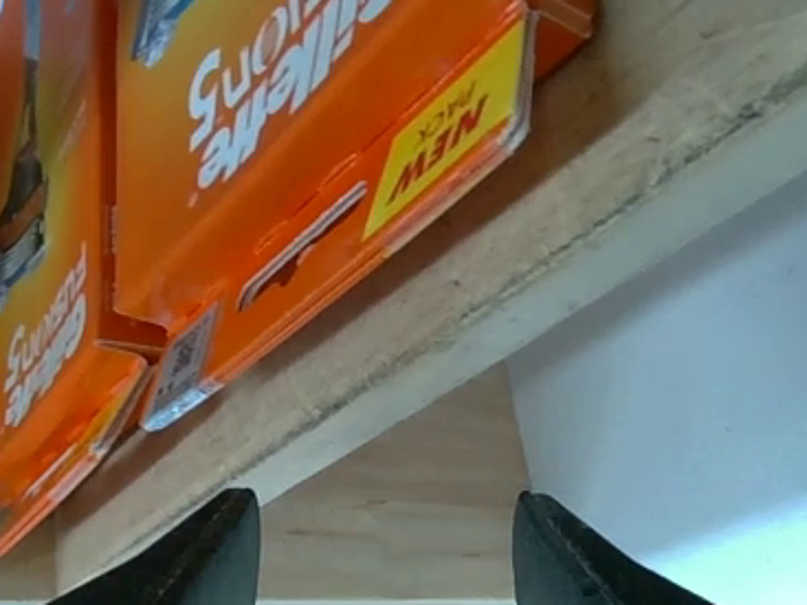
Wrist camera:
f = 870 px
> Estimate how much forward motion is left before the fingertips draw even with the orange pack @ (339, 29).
The orange pack @ (339, 29): 1.2 in.
